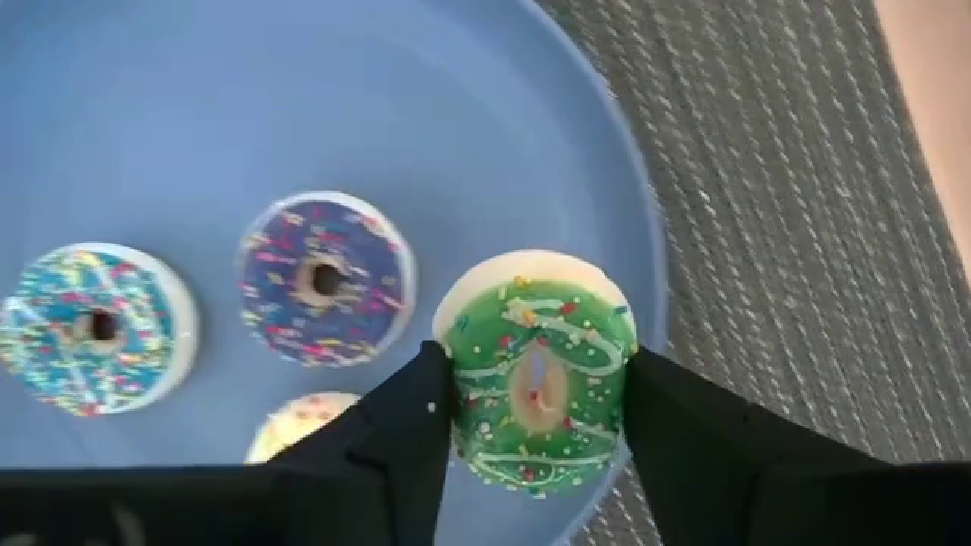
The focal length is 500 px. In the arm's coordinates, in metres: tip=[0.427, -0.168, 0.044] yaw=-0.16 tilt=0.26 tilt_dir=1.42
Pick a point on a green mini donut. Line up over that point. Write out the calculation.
Green mini donut: pixel (537, 372)
Going straight down, the gripper lands at: (537, 364)
Gap right in the image ≈ -0.001 m
Gap up in the image ≈ 0.003 m
Image right, in the arm's axes = (cos(yaw), sin(yaw)) = (cos(-0.16), sin(-0.16)) = (0.987, -0.159)
Image up, in the arm's axes = (-sin(yaw), cos(yaw)) = (0.159, 0.987)
Move = gap right * image right + gap up * image up = -0.001 * (0.987, -0.159) + 0.003 * (0.159, 0.987) = (-0.001, 0.003) m
Goal = tip + move = (0.427, -0.168) + (-0.001, 0.003) = (0.426, -0.165) m
Distance to move = sqrt((-0.001)^2 + 0.003^2) = 0.003 m
Already lined up (within 0.02 m)? 0.003 < 0.02, so yes
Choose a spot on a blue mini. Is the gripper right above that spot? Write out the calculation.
Blue mini: pixel (93, 328)
Going straight down, the gripper lands at: (537, 364)
Gap right in the image ≈ -0.117 m
Gap up in the image ≈ 0.003 m
Image right, in the arm's axes = (cos(yaw), sin(yaw)) = (cos(-0.16), sin(-0.16)) = (0.987, -0.159)
Image up, in the arm's axes = (-sin(yaw), cos(yaw)) = (0.159, 0.987)
Move = gap right * image right + gap up * image up = -0.117 * (0.987, -0.159) + 0.003 * (0.159, 0.987) = (-0.115, 0.022) m
Goal = tip + move = (0.427, -0.168) + (-0.115, 0.022) = (0.312, -0.146) m
Distance to move = sqrt((-0.115)^2 + 0.022^2) = 0.117 m
Lined up (within 0.02 m)? 0.117 >= 0.02, so no
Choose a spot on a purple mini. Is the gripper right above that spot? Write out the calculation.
Purple mini: pixel (323, 281)
Going straight down, the gripper lands at: (537, 364)
Gap right in the image ≈ -0.053 m
Gap up in the image ≈ 0.017 m
Image right, in the arm's axes = (cos(yaw), sin(yaw)) = (cos(-0.16), sin(-0.16)) = (0.987, -0.159)
Image up, in the arm's axes = (-sin(yaw), cos(yaw)) = (0.159, 0.987)
Move = gap right * image right + gap up * image up = -0.053 * (0.987, -0.159) + 0.017 * (0.159, 0.987) = (-0.050, 0.025) m
Goal = tip + move = (0.427, -0.168) + (-0.050, 0.025) = (0.377, -0.143) m
Distance to move = sqrt((-0.050)^2 + 0.025^2) = 0.056 m
Lined up (within 0.02 m)? 0.056 >= 0.02, so no
